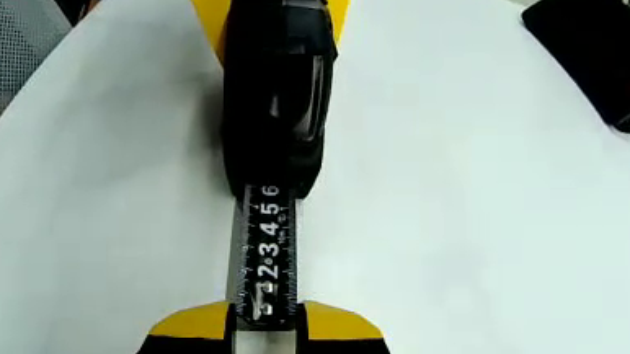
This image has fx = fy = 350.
need width of the tape measure located at (x=265, y=305)
In millimetres, please. Format: JSON
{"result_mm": 22}
